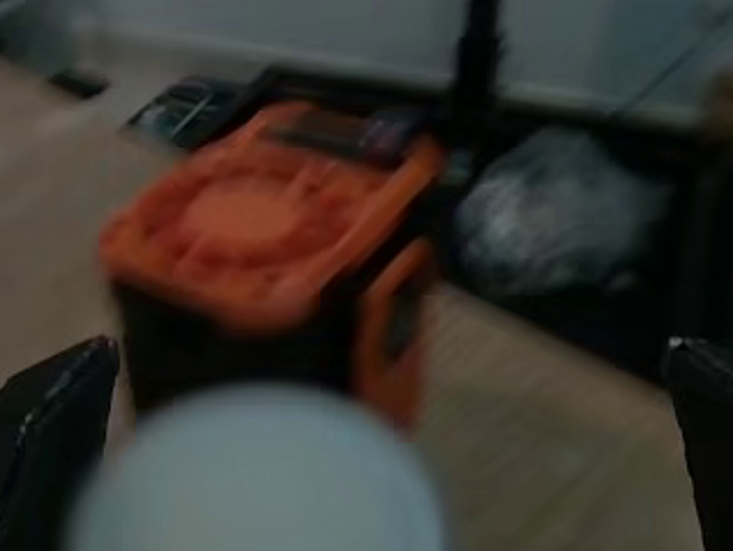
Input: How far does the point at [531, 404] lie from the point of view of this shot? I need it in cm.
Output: 27.4
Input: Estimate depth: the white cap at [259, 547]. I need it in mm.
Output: 91
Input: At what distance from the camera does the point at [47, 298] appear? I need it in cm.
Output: 31.4
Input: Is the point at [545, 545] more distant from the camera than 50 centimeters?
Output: Nope
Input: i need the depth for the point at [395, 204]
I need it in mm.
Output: 223
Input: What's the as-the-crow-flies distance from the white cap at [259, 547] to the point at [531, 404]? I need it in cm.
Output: 19.3
